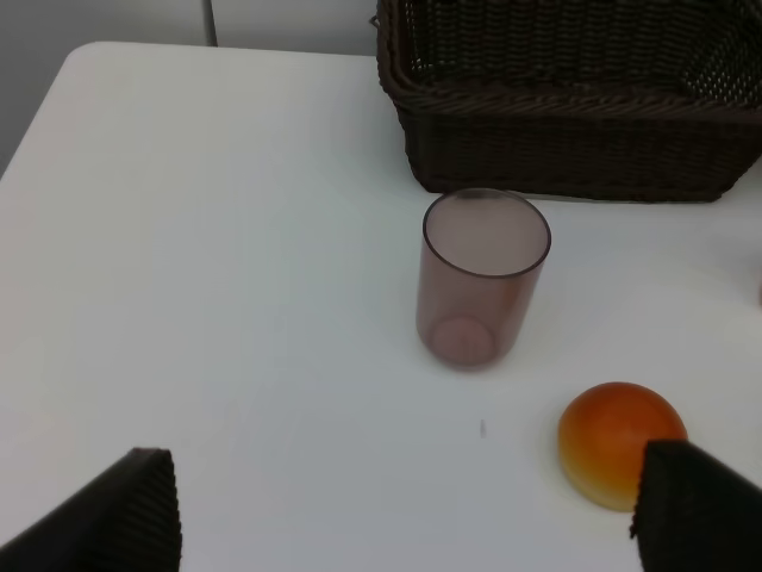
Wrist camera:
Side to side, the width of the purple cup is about 6.5 centimeters.
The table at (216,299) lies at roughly 48.7 centimeters from the camera.
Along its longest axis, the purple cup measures 11.2 centimeters.
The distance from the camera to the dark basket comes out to 49.8 centimeters.
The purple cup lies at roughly 37.9 centimeters from the camera.
